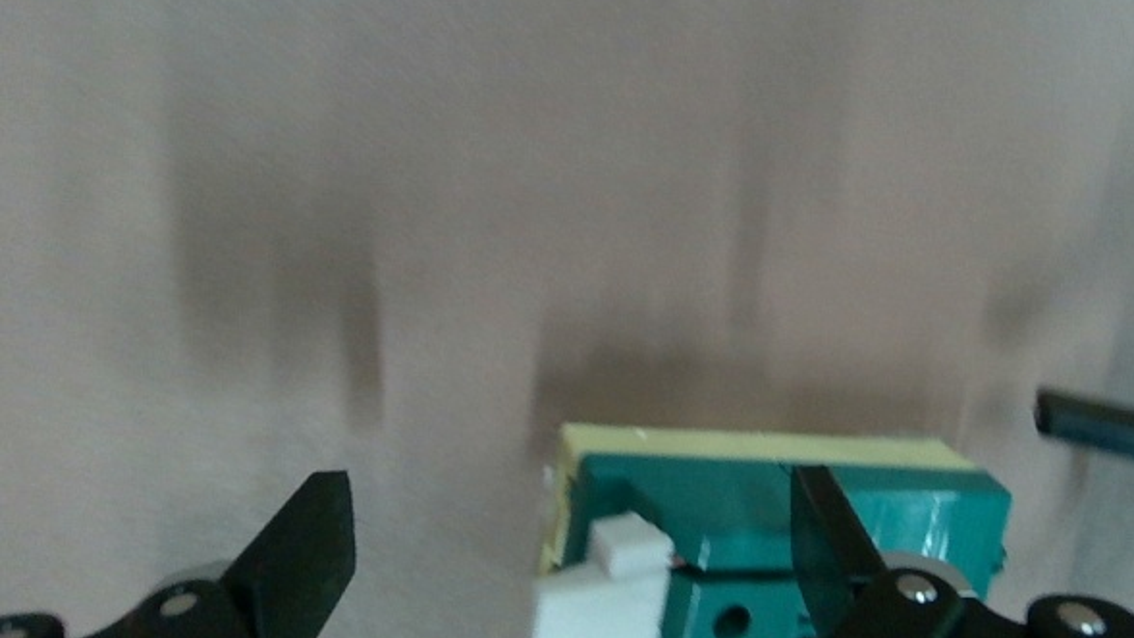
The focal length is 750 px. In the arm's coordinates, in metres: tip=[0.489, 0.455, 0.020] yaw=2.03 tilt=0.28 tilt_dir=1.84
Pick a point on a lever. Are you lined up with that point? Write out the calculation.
Lever: at (600, 613)
Going straight down, the gripper lands at: (565, 463)
Gap right in the image ≈ 0.001 m
Gap up in the image ≈ -0.017 m
Image right, in the arm's axes = (cos(yaw), sin(yaw)) = (cos(2.03), sin(2.03)) = (-0.443, 0.896)
Image up, in the arm's axes = (-sin(yaw), cos(yaw)) = (-0.896, -0.443)
Move = gap right × image right + gap up × image up = 0.001 × (-0.443, 0.896) + (-0.017) × (-0.896, -0.443) = (0.015, 0.008) m
New position = tip + move = (0.489, 0.455) + (0.015, 0.008) = (0.504, 0.463) m
Length of the move = √(0.015² + 0.008²) = 0.017 m
Lined up (within 0.02 m)? 0.017 < 0.02, so yes
